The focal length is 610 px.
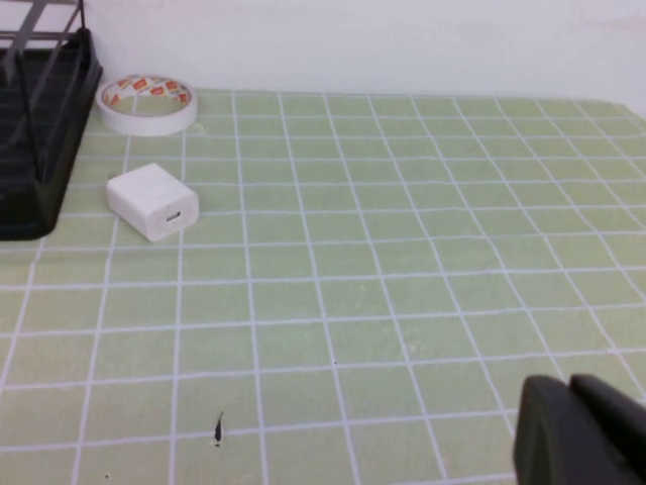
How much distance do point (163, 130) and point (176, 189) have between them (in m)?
0.129

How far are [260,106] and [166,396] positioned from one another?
36.2 centimetres

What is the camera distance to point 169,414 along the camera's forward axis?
351 millimetres

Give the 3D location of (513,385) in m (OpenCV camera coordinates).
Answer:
(0.123, 0.083, 0.394)

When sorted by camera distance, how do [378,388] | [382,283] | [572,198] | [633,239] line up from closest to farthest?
[378,388] → [382,283] → [633,239] → [572,198]

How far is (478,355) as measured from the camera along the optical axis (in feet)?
1.342

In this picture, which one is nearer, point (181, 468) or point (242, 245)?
point (181, 468)

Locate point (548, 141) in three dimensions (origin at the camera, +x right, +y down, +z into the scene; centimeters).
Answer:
(23.4, -11.7, 63.2)

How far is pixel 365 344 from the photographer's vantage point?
0.405 metres

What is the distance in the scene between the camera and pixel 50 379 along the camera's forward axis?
360mm

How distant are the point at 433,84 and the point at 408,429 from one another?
45.1cm

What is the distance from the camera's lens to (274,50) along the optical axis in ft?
2.135

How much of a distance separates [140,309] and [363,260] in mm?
167

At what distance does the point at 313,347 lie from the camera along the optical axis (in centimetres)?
39.8

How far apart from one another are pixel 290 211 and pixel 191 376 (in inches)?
7.03

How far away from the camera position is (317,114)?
0.629 metres

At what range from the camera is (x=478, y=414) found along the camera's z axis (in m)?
0.374

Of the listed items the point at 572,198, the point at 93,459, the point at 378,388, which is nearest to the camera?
the point at 93,459

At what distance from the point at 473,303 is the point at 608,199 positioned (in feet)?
0.697

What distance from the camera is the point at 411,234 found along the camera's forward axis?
49.6 cm

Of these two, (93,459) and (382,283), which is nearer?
(93,459)

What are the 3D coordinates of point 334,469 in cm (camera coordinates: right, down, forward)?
(0.8, 11.7, 33.7)

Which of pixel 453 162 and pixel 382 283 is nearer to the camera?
pixel 382 283
